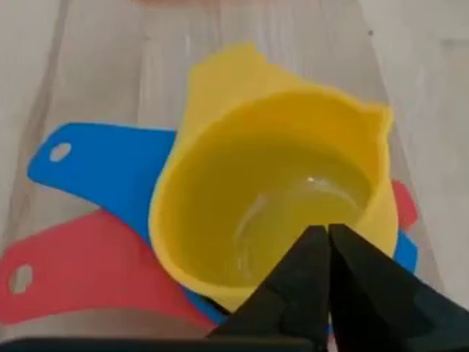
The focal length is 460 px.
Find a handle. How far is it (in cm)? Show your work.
Position in the image: (97, 270)
Opposite edges: (102, 307), (103, 211)
Span in the image = sqrt((103 - 102)^2 + (307 - 211)^2) = 96 px
Actual span ≈ 3.2 cm
Distance from the camera = focal length * actual span / span in the image = 460 * 3.2 / 96 = 15.3 cm
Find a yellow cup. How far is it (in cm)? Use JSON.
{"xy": [278, 168], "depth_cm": 16.4}
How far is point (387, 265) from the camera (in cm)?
8.1
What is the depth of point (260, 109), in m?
0.155
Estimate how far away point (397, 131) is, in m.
0.256
